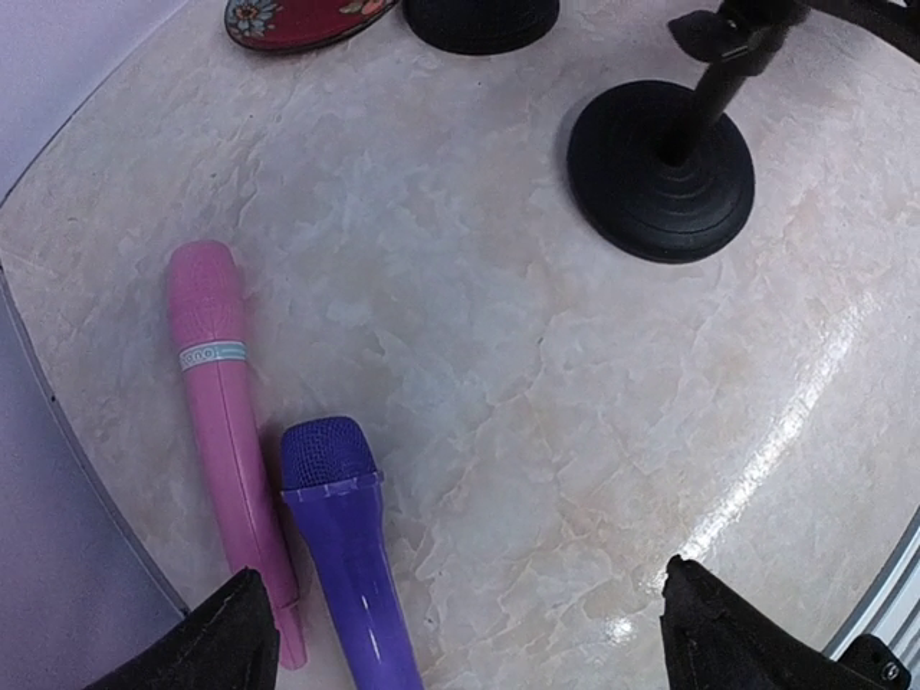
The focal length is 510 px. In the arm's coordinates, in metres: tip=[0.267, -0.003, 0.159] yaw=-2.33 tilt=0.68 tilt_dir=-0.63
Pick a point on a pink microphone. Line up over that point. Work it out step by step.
Pink microphone: pixel (206, 291)
Going straight down, the gripper lands at: (500, 513)
Gap right in the picture ~ -0.146 m
Gap up in the picture ~ 0.113 m
Picture right, in the arm's axes = (cos(yaw), sin(yaw)) = (cos(-2.33), sin(-2.33)) = (-0.688, -0.725)
Picture up, in the arm's axes = (-sin(yaw), cos(yaw)) = (0.725, -0.688)
Move = gap right * picture right + gap up * picture up = -0.146 * (-0.688, -0.725) + 0.113 * (0.725, -0.688) = (0.182, 0.028) m
New position = tip + move = (0.267, -0.003) + (0.182, 0.028) = (0.449, 0.025) m
Distance to move = sqrt(0.182**2 + 0.028**2) = 0.184 m
Lined up before the move (within 0.02 m)? 0.184 >= 0.02, so no
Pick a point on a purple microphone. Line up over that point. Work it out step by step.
Purple microphone: pixel (334, 480)
Going straight down, the gripper lands at: (500, 513)
Gap right in the picture ~ -0.068 m
Gap up in the picture ~ 0.019 m
Picture right, in the arm's axes = (cos(yaw), sin(yaw)) = (cos(-2.33), sin(-2.33)) = (-0.688, -0.725)
Picture up, in the arm's axes = (-sin(yaw), cos(yaw)) = (0.725, -0.688)
Move = gap right * picture right + gap up * picture up = -0.068 * (-0.688, -0.725) + 0.019 * (0.725, -0.688) = (0.061, 0.036) m
New position = tip + move = (0.267, -0.003) + (0.061, 0.036) = (0.328, 0.033) m
Distance to move = sqrt(0.061**2 + 0.036**2) = 0.071 m
Lined up before the move (within 0.02 m)? 0.071 >= 0.02, so no
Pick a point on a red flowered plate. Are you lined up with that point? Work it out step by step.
Red flowered plate: pixel (260, 25)
Going straight down, the gripper lands at: (500, 513)
Gap right in the picture ~ -0.166 m
Gap up in the picture ~ 0.347 m
Picture right, in the arm's axes = (cos(yaw), sin(yaw)) = (cos(-2.33), sin(-2.33)) = (-0.688, -0.725)
Picture up, in the arm's axes = (-sin(yaw), cos(yaw)) = (0.725, -0.688)
Move = gap right * picture right + gap up * picture up = -0.166 * (-0.688, -0.725) + 0.347 * (0.725, -0.688) = (0.366, -0.118) m
New position = tip + move = (0.267, -0.003) + (0.366, -0.118) = (0.633, -0.121) m
Distance to move = sqrt(0.366**2 + (-0.118)**2) = 0.385 m
Lined up (within 0.02 m)? 0.385 >= 0.02, so no
